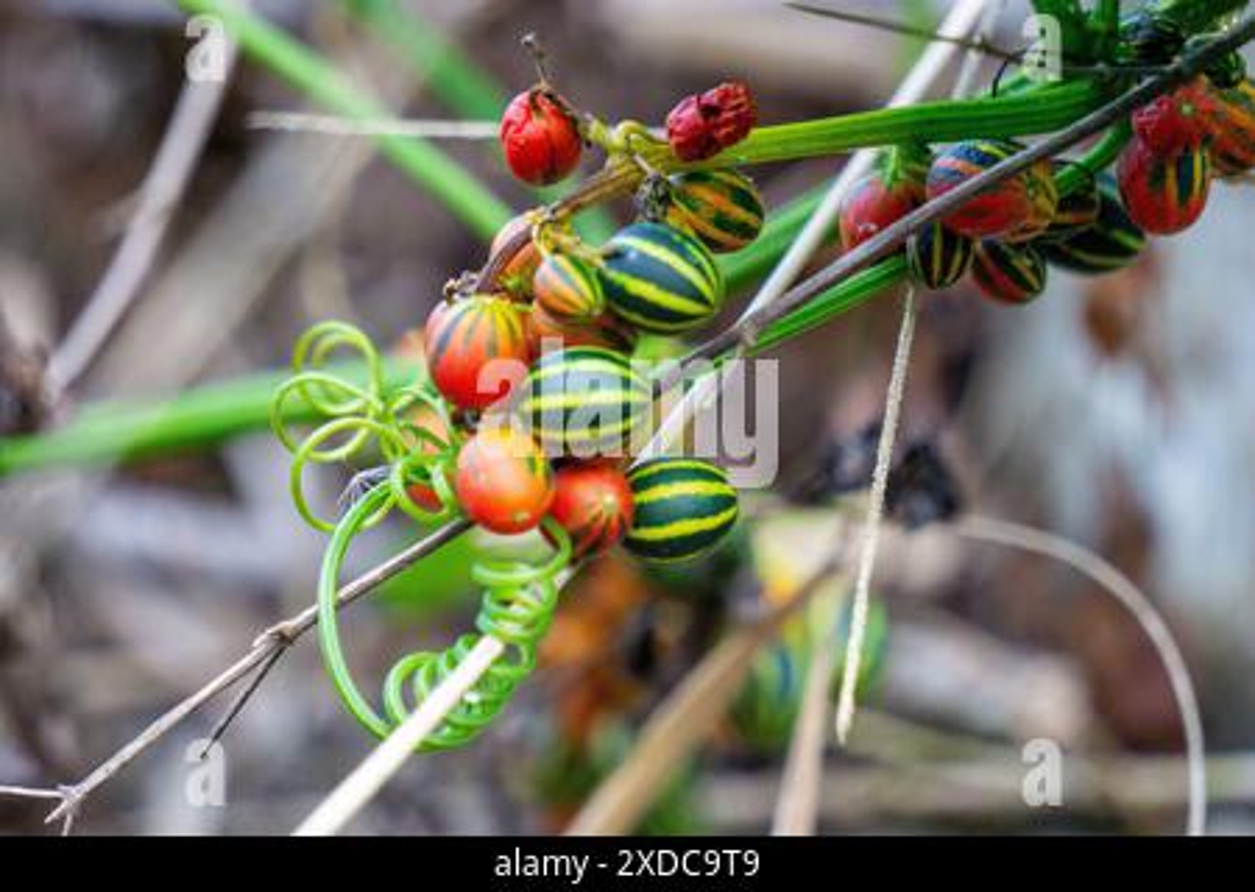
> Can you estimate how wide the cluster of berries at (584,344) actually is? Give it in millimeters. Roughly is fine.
44 mm
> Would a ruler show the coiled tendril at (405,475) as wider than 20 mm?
yes
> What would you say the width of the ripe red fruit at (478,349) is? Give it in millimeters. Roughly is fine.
14 mm
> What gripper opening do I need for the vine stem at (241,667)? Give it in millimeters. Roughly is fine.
2 mm
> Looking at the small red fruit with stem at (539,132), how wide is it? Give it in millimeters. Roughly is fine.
10 mm
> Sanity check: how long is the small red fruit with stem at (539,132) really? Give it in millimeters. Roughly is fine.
20 mm
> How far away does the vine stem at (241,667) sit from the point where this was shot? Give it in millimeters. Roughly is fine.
311 mm
